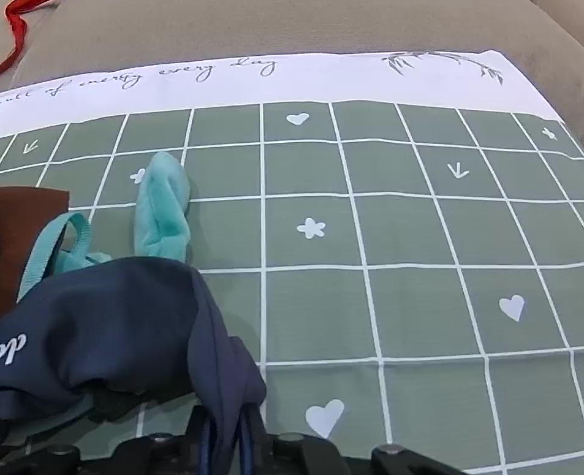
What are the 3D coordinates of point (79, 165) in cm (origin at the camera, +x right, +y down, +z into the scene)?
(-13.0, -4.8, 26.3)

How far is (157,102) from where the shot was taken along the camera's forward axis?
0.310 metres

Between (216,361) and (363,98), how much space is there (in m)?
0.236

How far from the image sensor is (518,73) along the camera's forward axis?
0.366 meters

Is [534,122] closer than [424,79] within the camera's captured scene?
Yes

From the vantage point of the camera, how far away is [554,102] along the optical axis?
428 mm

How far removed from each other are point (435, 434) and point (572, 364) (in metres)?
0.077

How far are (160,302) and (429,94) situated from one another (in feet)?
0.854

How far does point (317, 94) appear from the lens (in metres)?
0.312

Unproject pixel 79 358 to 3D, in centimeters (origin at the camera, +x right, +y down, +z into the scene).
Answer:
(-6.7, 3.7, 13.0)

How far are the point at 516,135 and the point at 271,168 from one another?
17.5cm

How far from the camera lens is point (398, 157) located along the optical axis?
0.862 feet

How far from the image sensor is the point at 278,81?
325 millimetres

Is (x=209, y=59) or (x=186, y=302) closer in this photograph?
(x=186, y=302)

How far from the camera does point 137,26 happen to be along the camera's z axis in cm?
42.9

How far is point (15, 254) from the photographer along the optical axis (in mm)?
161

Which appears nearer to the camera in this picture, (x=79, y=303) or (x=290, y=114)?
(x=79, y=303)
